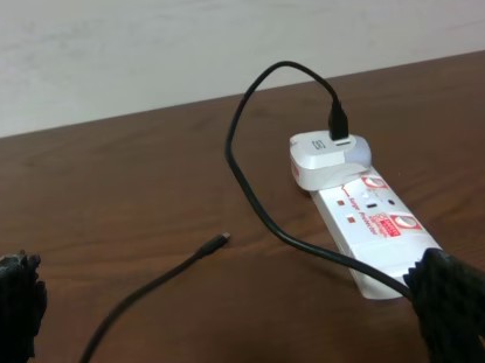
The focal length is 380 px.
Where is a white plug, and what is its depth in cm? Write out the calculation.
Location: (328, 162)
Endpoints: (292, 164), (370, 153)
Apparent size = sqrt((370 - 292)^2 + (164 - 153)^2) = 79 px
True size ≈ 6.9 cm
Depth = focal length * true size / apparent size = 380 * 6.9 / 79 = 33.2 cm
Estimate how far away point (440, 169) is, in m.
0.379
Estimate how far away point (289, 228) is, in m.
0.343
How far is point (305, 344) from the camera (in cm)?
24.9
